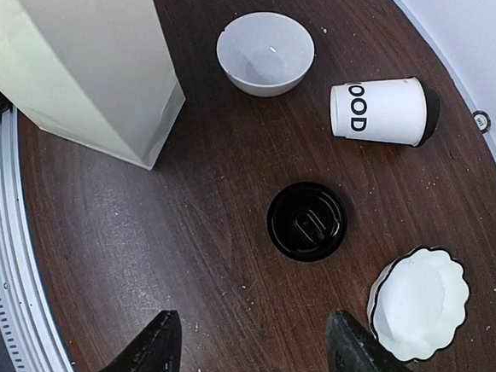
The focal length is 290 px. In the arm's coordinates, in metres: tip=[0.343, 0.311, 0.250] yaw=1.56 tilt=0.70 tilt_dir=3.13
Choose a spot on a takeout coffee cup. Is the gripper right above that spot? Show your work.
Takeout coffee cup: pixel (394, 111)
Spot straight below the gripper: (253, 278)
Gap right in the picture: about 0.161 m
Gap up in the picture: about 0.172 m
Picture right, in the arm's axes = (cos(yaw), sin(yaw)) = (cos(1.56), sin(1.56)) = (0.011, 1.000)
Picture up, in the arm's axes = (-sin(yaw), cos(yaw)) = (-1.000, 0.011)
Move = gap right * picture right + gap up * picture up = 0.161 * (0.011, 1.000) + 0.172 * (-1.000, 0.011) = (-0.170, 0.163) m
New position = tip + move = (0.343, 0.311) + (-0.170, 0.163) = (0.173, 0.474) m
Length of the move = sqrt((-0.170)^2 + 0.163^2) = 0.236 m
Lined up (within 0.02 m)? 0.236 >= 0.02, so no
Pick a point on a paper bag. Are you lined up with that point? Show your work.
Paper bag: pixel (70, 43)
Spot straight below the gripper: (253, 278)
Gap right in the picture: about -0.110 m
Gap up in the picture: about 0.146 m
Picture right, in the arm's axes = (cos(yaw), sin(yaw)) = (cos(1.56), sin(1.56)) = (0.011, 1.000)
Picture up, in the arm's axes = (-sin(yaw), cos(yaw)) = (-1.000, 0.011)
Move = gap right * picture right + gap up * picture up = -0.110 * (0.011, 1.000) + 0.146 * (-1.000, 0.011) = (-0.147, -0.108) m
New position = tip + move = (0.343, 0.311) + (-0.147, -0.108) = (0.196, 0.203) m
Length of the move = sqrt((-0.147)^2 + (-0.108)^2) = 0.182 m
Lined up (within 0.02 m)? 0.182 >= 0.02, so no
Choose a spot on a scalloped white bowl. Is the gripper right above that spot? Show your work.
Scalloped white bowl: pixel (419, 294)
Spot straight below the gripper: (253, 278)
Gap right in the picture: about 0.207 m
Gap up in the picture: about -0.039 m
Picture right, in the arm's axes = (cos(yaw), sin(yaw)) = (cos(1.56), sin(1.56)) = (0.011, 1.000)
Picture up, in the arm's axes = (-sin(yaw), cos(yaw)) = (-1.000, 0.011)
Move = gap right * picture right + gap up * picture up = 0.207 * (0.011, 1.000) + (-0.039) * (-1.000, 0.011) = (0.041, 0.207) m
New position = tip + move = (0.343, 0.311) + (0.041, 0.207) = (0.384, 0.518) m
Length of the move = sqrt(0.041^2 + 0.207^2) = 0.211 m
Lined up (within 0.02 m)? 0.211 >= 0.02, so no
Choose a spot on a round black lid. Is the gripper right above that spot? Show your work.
Round black lid: pixel (306, 216)
Spot straight below the gripper: (253, 278)
Gap right in the picture: about 0.062 m
Gap up in the picture: about 0.071 m
Picture right, in the arm's axes = (cos(yaw), sin(yaw)) = (cos(1.56), sin(1.56)) = (0.011, 1.000)
Picture up, in the arm's axes = (-sin(yaw), cos(yaw)) = (-1.000, 0.011)
Move = gap right * picture right + gap up * picture up = 0.062 * (0.011, 1.000) + 0.071 * (-1.000, 0.011) = (-0.070, 0.063) m
New position = tip + move = (0.343, 0.311) + (-0.070, 0.063) = (0.273, 0.374) m
Length of the move = sqrt((-0.070)^2 + 0.063^2) = 0.094 m
Lined up (within 0.02 m)? 0.094 >= 0.02, so no
